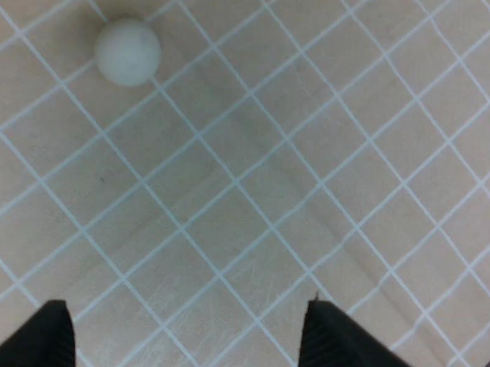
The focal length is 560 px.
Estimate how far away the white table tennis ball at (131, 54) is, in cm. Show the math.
Physical size ≈ 3.8 cm
Endpoints: (98, 37), (157, 67)
Apparent size = sqrt((157 - 98)^2 + (67 - 37)^2) = 66 px
Distance from the camera = focal length * physical size / apparent size = 560 * 3.8 / 66 = 32.2 cm
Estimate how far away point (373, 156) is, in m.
0.388
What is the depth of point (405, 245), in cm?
38.9
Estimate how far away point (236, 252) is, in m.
0.361
